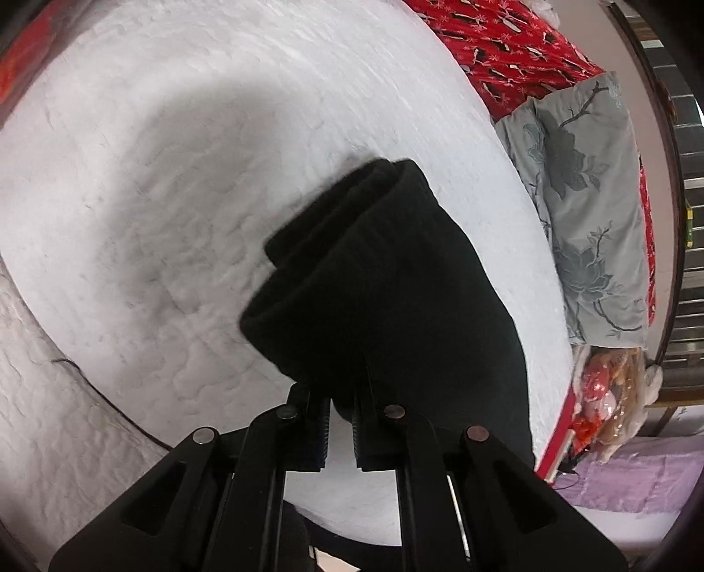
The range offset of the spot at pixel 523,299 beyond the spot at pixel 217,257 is 179 millimetres.
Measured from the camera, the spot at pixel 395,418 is 73 millimetres away.
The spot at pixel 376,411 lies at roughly 80 millimetres from the camera.
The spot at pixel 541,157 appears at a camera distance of 326 millimetres.
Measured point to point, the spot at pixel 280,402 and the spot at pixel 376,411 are 75 millimetres apart.
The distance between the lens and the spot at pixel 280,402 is 136 millimetres.
